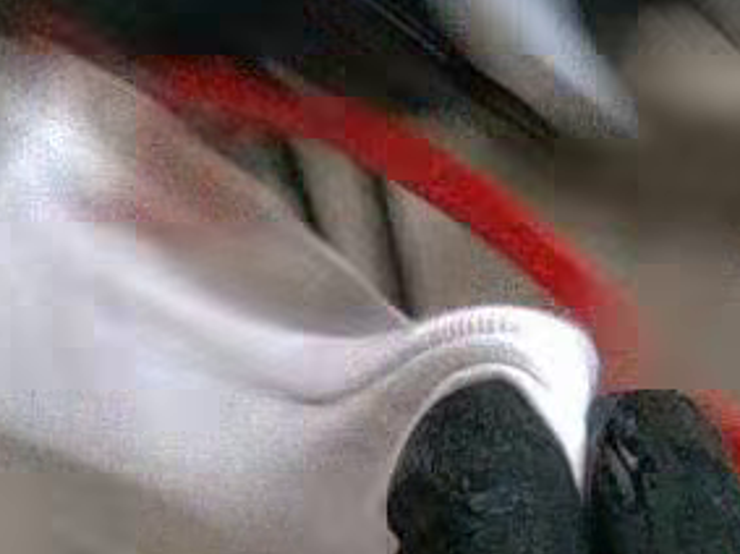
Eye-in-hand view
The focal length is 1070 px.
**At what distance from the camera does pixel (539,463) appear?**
7.5 cm

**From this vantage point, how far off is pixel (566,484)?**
7.3 cm

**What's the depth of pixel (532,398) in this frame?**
8.5 cm

